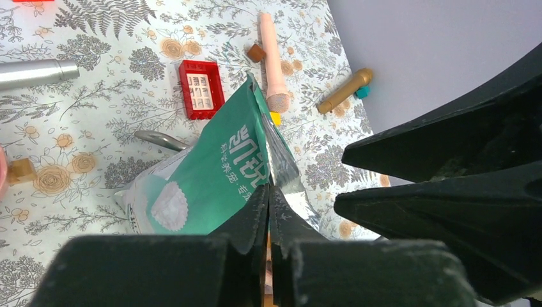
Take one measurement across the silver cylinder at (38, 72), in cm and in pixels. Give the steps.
True span ≈ 3.1 cm
Opposite edges: (37, 60), (40, 84)
Span in pixels = √((40 - 37)² + (84 - 60)²) = 24 px
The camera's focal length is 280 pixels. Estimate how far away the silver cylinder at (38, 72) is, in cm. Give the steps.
Distance from the camera = focal length × true span / span in pixels = 280 × 3.1 / 24 = 36.2 cm
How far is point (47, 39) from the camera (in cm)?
39.7
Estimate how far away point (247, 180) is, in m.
0.158
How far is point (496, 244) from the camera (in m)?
0.106
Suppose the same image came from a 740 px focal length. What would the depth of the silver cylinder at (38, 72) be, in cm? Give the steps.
Distance from the camera = focal length × true span / span in pixels = 740 × 3.1 / 24 = 95.6 cm
